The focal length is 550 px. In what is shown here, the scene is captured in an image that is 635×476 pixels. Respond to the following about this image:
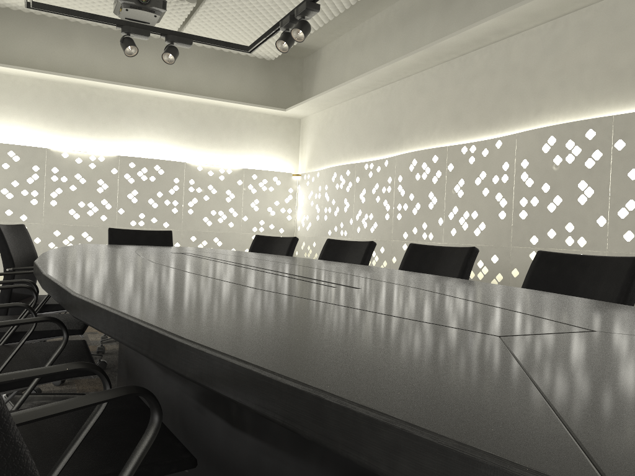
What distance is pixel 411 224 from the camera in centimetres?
402

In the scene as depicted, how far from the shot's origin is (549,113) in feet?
9.96

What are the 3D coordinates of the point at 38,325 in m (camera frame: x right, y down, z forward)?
(-1.03, 0.33, 2.04)

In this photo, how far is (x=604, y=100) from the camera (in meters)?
2.74

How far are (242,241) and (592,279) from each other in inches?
167

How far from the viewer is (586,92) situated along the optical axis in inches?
111

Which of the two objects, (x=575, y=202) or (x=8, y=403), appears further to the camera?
(x=575, y=202)

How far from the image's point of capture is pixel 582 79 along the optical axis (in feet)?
9.37

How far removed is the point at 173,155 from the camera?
17.6ft

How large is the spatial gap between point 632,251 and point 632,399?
238cm

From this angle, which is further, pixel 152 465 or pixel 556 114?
pixel 556 114

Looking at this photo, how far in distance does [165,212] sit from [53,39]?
1.80 meters

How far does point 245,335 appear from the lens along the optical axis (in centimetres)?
61

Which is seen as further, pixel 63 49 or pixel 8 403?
pixel 63 49

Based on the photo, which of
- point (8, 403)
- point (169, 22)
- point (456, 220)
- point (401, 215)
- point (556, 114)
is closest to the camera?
point (8, 403)

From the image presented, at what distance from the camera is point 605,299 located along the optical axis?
1501 mm

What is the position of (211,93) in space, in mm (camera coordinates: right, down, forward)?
(-1059, -1444, 5509)

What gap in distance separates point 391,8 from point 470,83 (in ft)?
4.18

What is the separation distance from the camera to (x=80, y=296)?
34.8 inches

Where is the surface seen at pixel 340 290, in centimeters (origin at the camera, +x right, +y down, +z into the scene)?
(5, 11, 117)

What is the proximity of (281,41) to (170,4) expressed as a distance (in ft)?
4.64

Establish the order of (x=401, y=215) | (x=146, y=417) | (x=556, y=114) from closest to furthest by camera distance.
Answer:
(x=146, y=417) < (x=556, y=114) < (x=401, y=215)

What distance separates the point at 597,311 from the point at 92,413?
876mm
